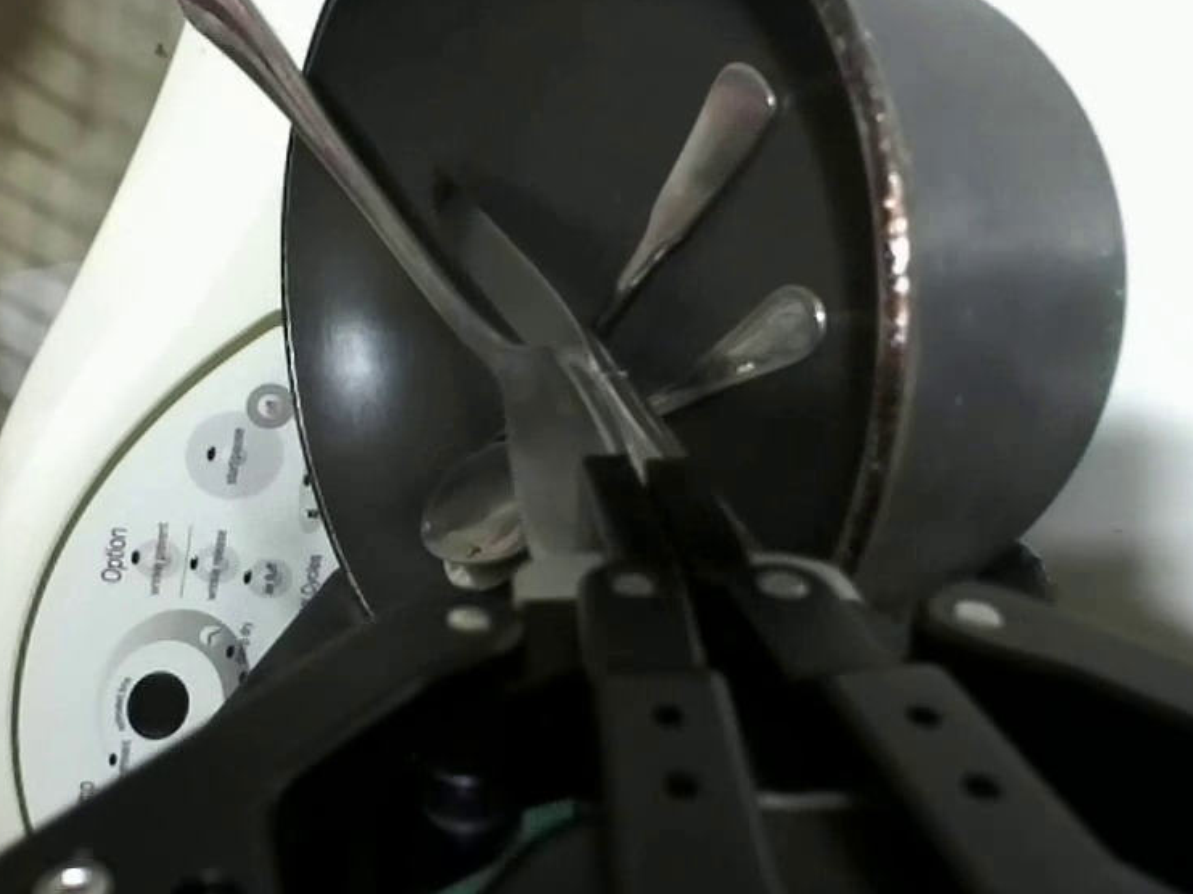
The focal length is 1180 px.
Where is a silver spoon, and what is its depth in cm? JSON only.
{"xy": [738, 108], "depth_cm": 23.7}
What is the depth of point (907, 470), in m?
0.207
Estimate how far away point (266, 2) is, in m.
0.440
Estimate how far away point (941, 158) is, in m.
0.211
